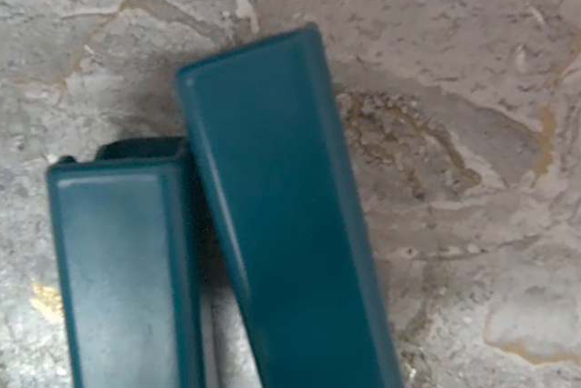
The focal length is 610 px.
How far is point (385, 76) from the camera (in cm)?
13.6
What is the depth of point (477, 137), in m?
0.14
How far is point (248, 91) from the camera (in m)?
0.11
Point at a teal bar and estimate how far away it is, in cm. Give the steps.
Pixel: (258, 96)
Endpoints: (262, 384), (394, 353)
Span in the image = √((394 − 262)² + (384 − 353)²) = 136 px
Physical span ≈ 2.6 cm
Depth = focal length × physical span ÷ span in the image = 610 × 2.6 ÷ 136 = 11.7 cm
